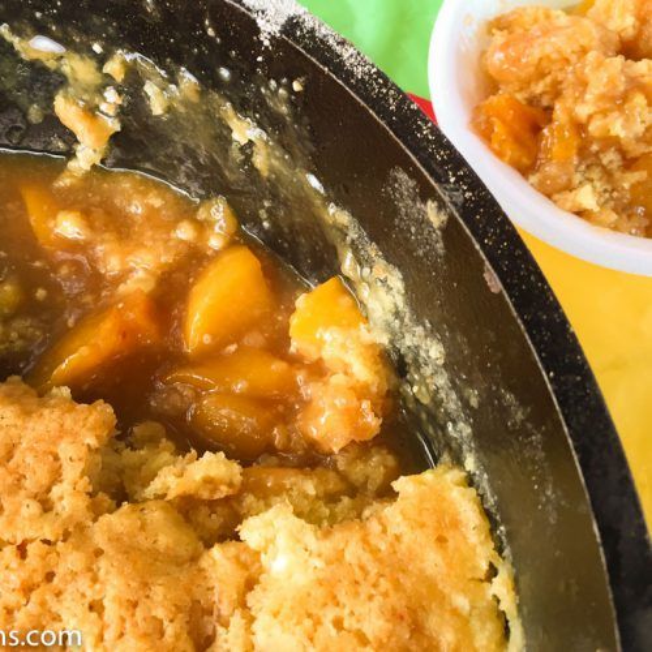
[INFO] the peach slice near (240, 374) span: 4.6 centimeters.
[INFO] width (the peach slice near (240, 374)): 1.6 centimeters.
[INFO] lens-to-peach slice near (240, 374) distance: 46.7 centimeters.
